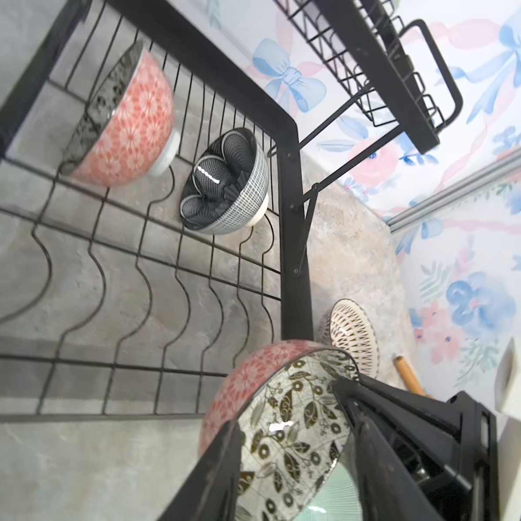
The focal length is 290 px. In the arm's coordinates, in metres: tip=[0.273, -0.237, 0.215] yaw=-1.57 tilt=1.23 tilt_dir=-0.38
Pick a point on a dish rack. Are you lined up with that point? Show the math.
Dish rack: at (67, 308)
Spot straight below the gripper: (99, 454)
Error right in the picture ≈ -0.053 m
Error up in the picture ≈ 0.088 m
Picture right, in the arm's axes = (cos(yaw), sin(yaw)) = (cos(-1.57), sin(-1.57)) = (0.001, -1.000)
Picture up, in the arm's axes = (-sin(yaw), cos(yaw)) = (1.000, 0.001)
Move = error right × picture right + error up × picture up = -0.053 × (0.001, -1.000) + 0.088 × (1.000, 0.001) = (0.088, 0.053) m
Target = tip + move = (0.273, -0.237) + (0.088, 0.053) = (0.361, -0.184) m
Length of the move = √(0.088² + 0.053²) = 0.103 m
Lined up (within 0.02 m)? 0.103 ≥ 0.02, so no
